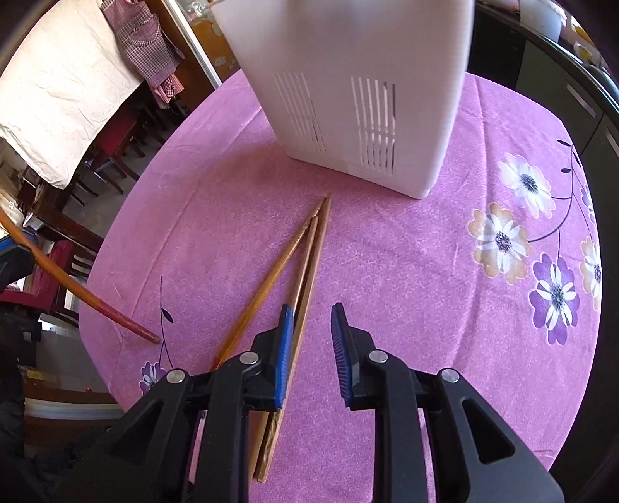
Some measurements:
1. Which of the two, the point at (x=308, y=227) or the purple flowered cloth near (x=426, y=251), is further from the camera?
point at (x=308, y=227)
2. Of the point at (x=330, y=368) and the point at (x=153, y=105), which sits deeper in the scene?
point at (x=153, y=105)
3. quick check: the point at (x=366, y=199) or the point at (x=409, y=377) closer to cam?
point at (x=409, y=377)
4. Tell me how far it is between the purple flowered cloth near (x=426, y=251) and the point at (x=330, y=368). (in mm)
100
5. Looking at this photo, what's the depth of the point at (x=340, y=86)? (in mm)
104
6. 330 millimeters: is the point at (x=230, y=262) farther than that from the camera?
no
